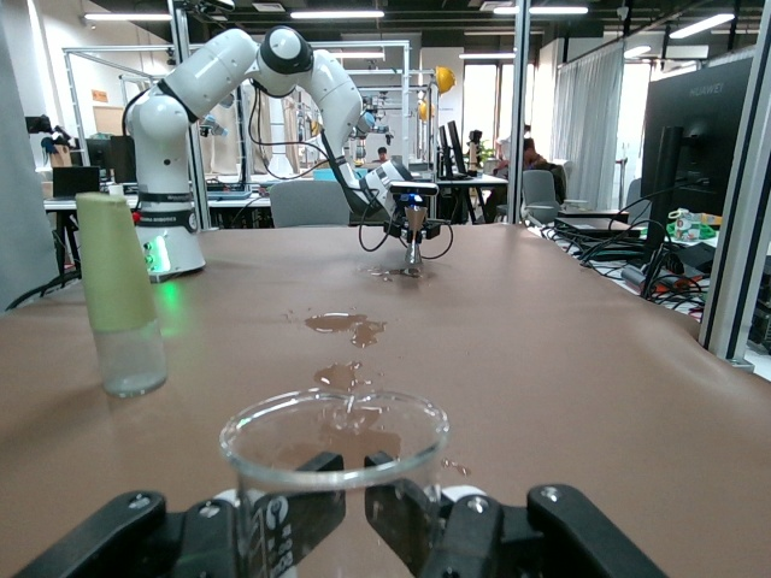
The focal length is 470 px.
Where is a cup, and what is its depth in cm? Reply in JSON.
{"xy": [319, 487], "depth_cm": 10.3}
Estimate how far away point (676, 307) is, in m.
0.867
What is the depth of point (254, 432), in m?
0.175
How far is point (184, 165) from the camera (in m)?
1.053
